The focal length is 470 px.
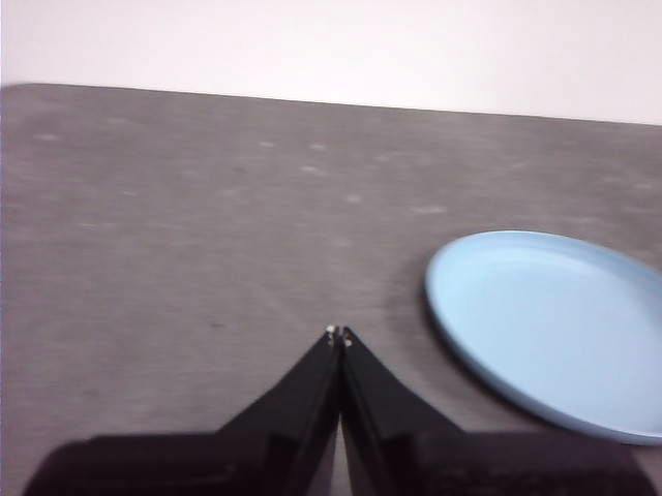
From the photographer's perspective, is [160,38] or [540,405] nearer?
[540,405]

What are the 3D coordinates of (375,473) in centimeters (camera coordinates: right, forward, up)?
(0.6, 7.7, -3.7)

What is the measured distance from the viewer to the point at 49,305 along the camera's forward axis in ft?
0.997

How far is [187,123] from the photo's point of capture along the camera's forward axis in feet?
2.022

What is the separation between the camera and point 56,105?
2.015ft

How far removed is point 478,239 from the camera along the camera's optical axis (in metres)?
0.393

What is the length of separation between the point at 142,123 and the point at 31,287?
337 mm

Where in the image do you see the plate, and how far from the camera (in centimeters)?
(552, 327), 33.7 centimeters

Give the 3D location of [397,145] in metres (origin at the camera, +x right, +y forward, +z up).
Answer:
(0.080, 0.639, 0.142)

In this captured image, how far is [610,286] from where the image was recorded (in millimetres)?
382

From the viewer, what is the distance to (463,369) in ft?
0.979

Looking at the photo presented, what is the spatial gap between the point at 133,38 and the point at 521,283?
63.3 centimetres

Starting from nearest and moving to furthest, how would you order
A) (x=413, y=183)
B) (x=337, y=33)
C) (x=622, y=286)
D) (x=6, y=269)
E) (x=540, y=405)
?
(x=540, y=405) < (x=6, y=269) < (x=622, y=286) < (x=413, y=183) < (x=337, y=33)

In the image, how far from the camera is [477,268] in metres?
0.383

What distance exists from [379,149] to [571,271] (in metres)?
0.305

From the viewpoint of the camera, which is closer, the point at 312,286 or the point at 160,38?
the point at 312,286

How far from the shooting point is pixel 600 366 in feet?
1.010

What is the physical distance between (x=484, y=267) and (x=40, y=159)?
44.5 centimetres
